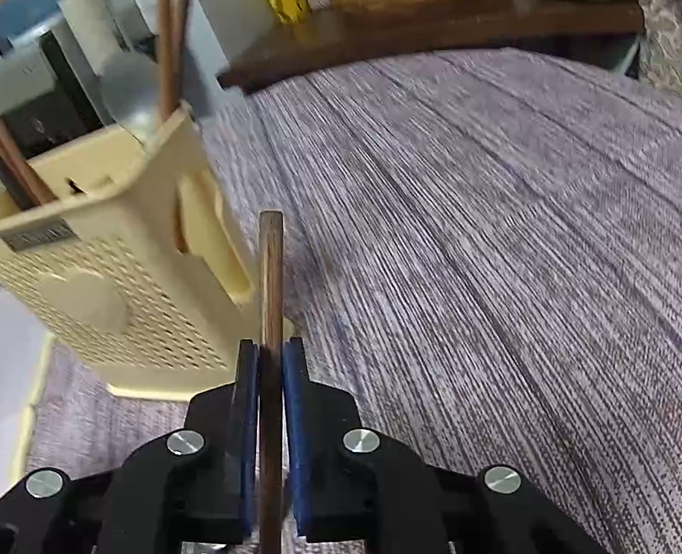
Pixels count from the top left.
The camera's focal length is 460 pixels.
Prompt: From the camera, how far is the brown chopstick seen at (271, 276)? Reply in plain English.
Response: 125 millimetres from the camera.

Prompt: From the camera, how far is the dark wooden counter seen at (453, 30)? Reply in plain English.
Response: 620 millimetres from the camera.

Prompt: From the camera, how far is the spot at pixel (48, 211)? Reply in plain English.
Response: 155 millimetres from the camera.

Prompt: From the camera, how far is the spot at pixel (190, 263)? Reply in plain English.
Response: 186 millimetres from the camera.

